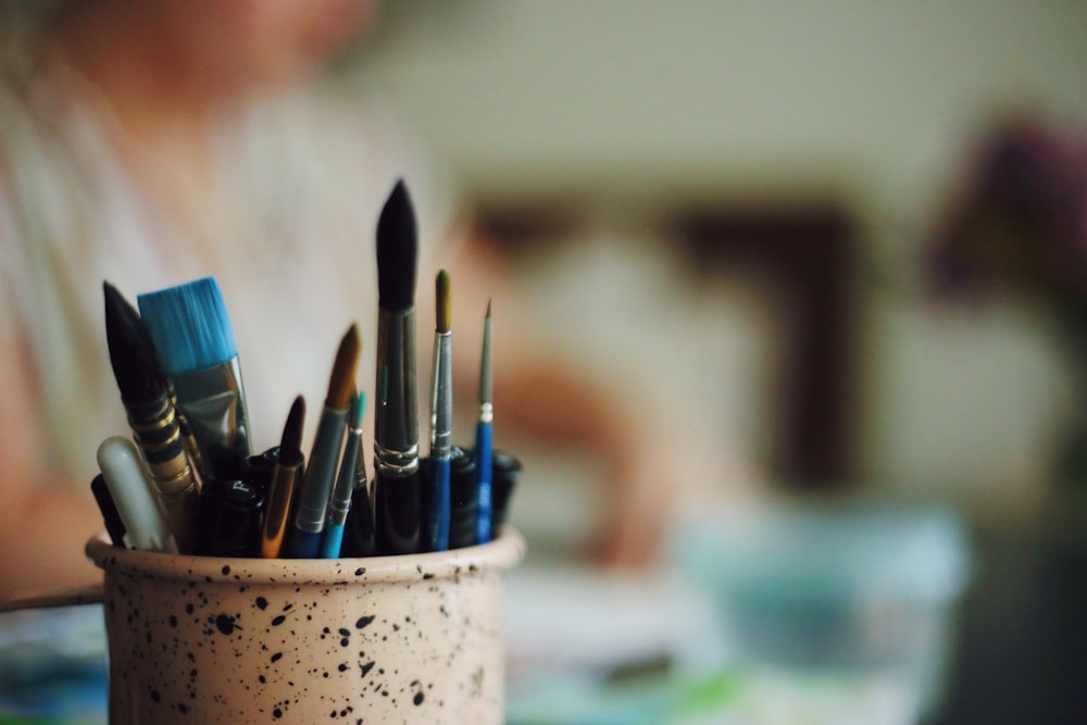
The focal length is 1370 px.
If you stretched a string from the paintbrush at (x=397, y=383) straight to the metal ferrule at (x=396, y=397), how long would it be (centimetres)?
0.3 centimetres.
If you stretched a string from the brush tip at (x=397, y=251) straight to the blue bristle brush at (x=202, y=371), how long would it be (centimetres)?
5.0 centimetres.
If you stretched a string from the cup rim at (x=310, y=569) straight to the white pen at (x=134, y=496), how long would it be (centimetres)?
4.2 centimetres.
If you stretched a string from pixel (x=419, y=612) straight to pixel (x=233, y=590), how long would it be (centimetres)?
3.8 centimetres.
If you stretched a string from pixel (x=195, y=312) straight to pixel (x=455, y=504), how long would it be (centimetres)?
6.8 centimetres.
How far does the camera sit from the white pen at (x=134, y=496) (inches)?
11.0 inches.
